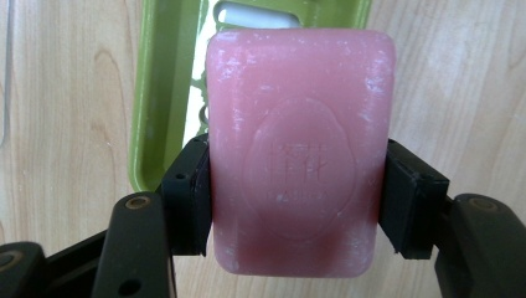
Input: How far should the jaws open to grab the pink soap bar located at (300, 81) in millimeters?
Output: From the image, the width of the pink soap bar located at (300, 81) is estimated at 47 millimeters.
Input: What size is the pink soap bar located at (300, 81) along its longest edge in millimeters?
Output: The span of the pink soap bar located at (300, 81) along its longest direction is 67 millimeters.
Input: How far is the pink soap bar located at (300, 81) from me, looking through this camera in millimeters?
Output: The pink soap bar located at (300, 81) sits 64 millimeters from the camera.
